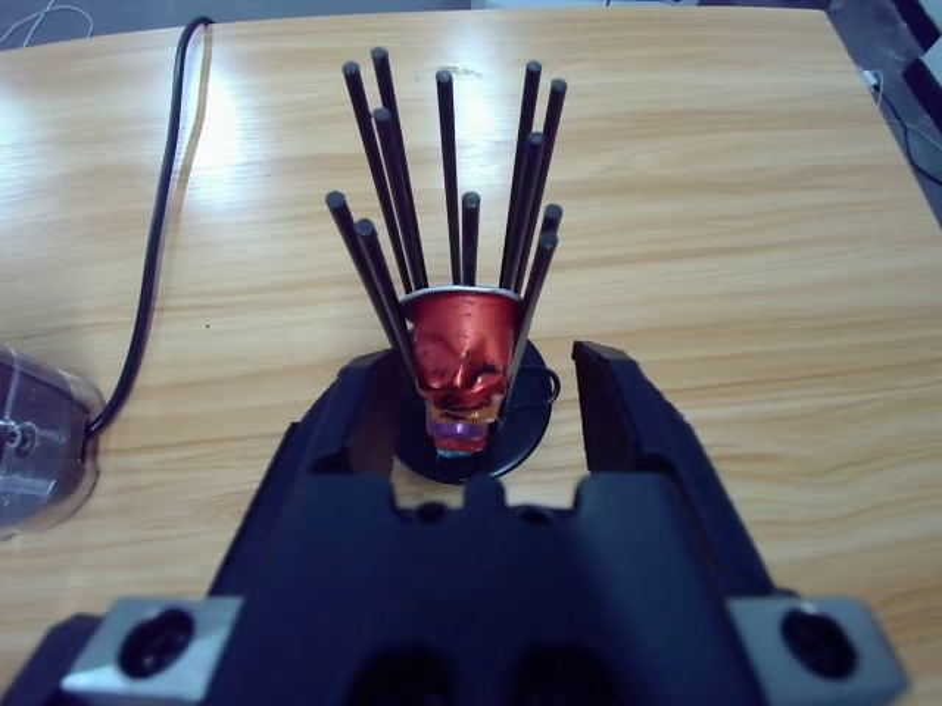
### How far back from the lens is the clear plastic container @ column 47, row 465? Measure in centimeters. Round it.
22 cm, roughly.

